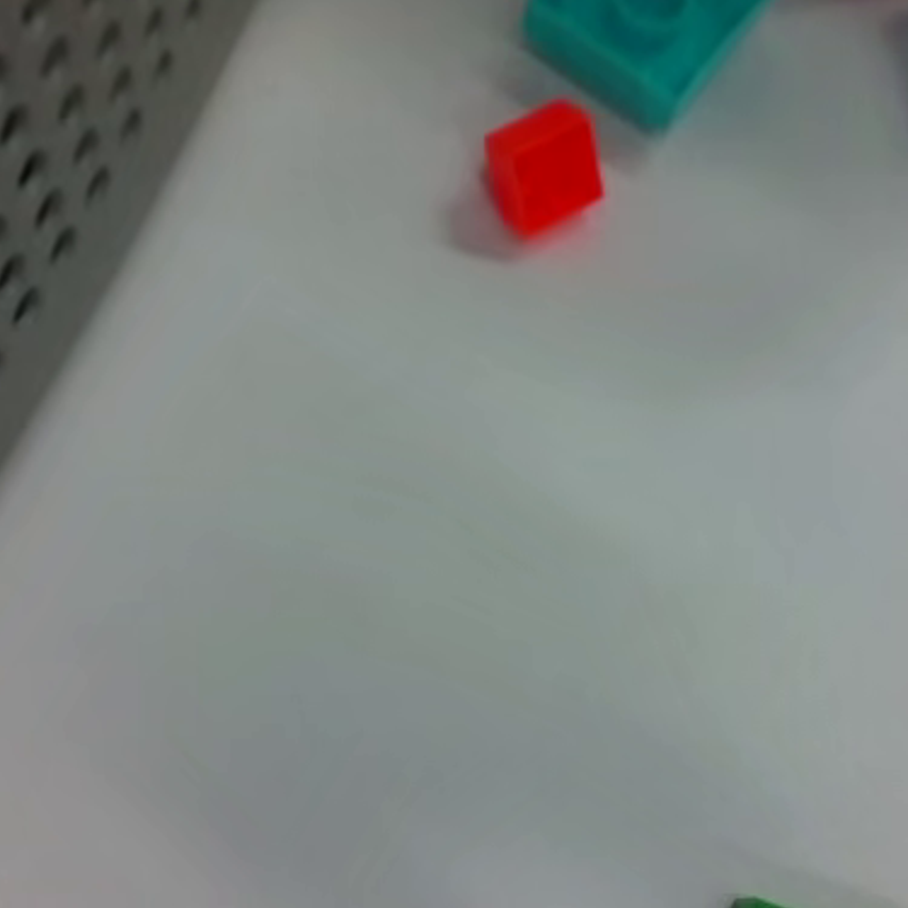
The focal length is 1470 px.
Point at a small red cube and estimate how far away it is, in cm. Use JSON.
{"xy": [541, 158], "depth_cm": 24.1}
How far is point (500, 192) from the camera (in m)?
0.249
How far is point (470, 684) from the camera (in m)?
0.232
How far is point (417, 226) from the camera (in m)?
0.251
